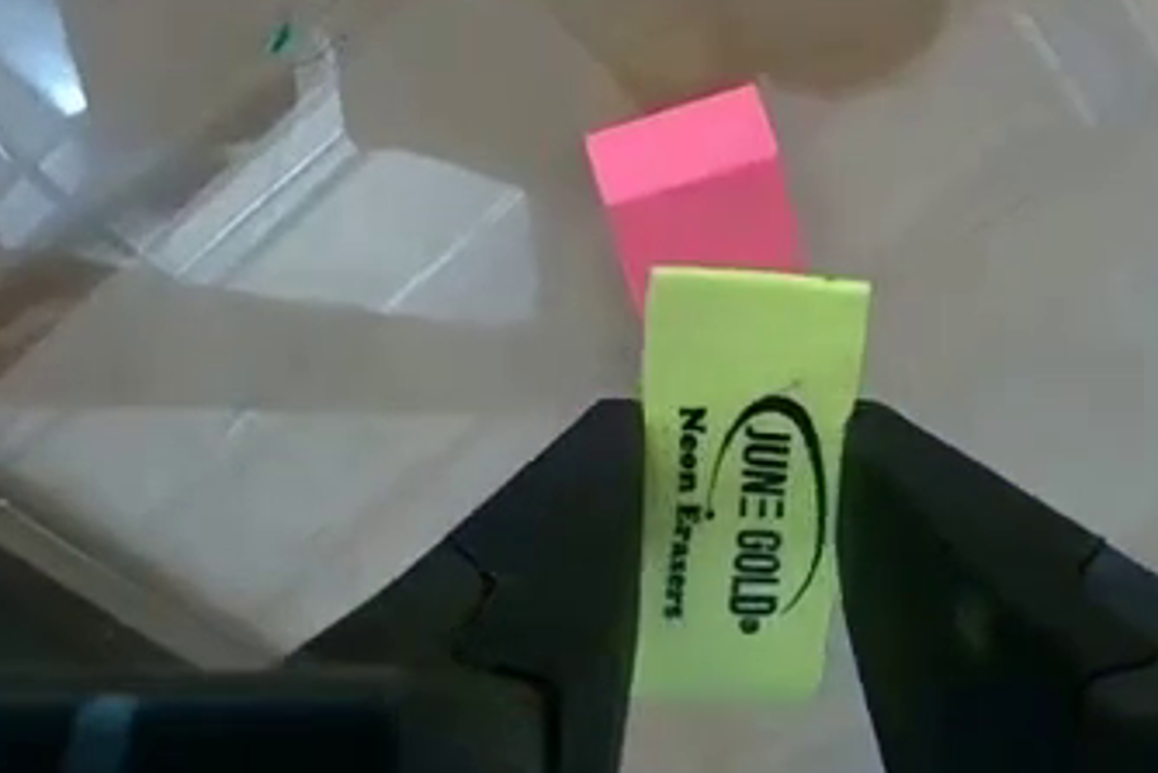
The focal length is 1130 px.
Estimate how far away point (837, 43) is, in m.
0.137
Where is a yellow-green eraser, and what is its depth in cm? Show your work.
Location: (757, 337)
Edge pixels: (733, 697), (759, 275)
Apparent size = sqrt((759 - 733)^2 + (697 - 275)^2) = 423 px
Real size ≈ 3.9 cm
Depth = focal length * real size / apparent size = 1130 * 3.9 / 423 = 10.4 cm
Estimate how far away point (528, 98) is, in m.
0.135
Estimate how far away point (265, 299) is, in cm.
14.3
